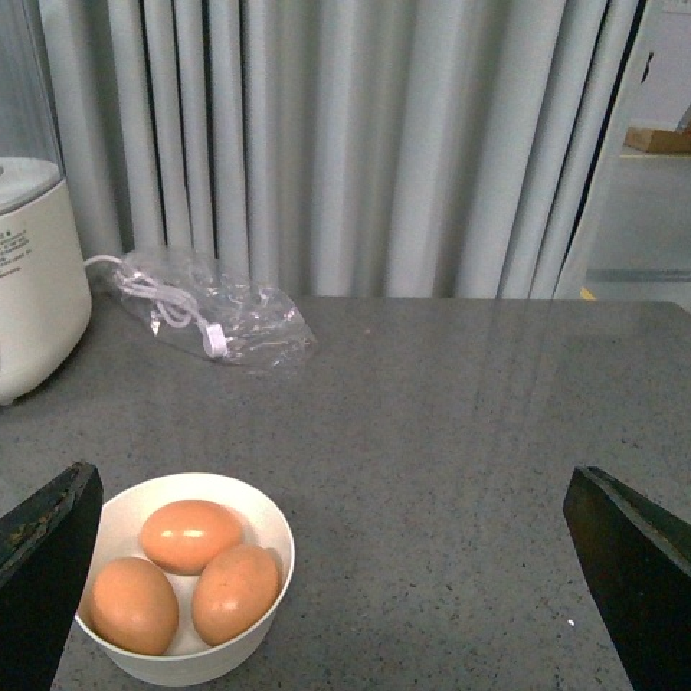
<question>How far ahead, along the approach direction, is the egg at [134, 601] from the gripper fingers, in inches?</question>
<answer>Approx. 4.2 in</answer>
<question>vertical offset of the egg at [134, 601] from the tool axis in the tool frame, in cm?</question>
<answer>Down by 17.8 cm</answer>
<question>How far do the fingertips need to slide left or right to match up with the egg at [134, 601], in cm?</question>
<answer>Left by 7.9 cm</answer>
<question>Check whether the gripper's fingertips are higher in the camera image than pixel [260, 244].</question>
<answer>No</answer>
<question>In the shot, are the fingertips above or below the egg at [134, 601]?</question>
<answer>Above</answer>
